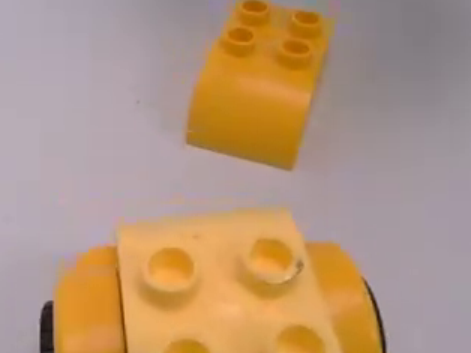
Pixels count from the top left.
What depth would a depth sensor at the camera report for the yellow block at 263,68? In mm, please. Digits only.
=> 163
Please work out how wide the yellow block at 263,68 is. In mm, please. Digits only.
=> 31
